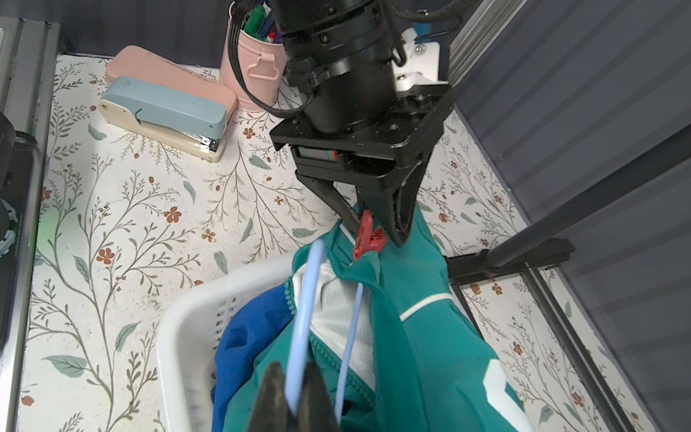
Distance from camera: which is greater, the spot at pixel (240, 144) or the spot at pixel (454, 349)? the spot at pixel (240, 144)
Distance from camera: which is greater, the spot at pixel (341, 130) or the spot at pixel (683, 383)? the spot at pixel (683, 383)
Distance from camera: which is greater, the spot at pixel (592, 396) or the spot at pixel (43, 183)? the spot at pixel (592, 396)
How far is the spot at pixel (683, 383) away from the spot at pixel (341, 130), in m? 0.624 metres
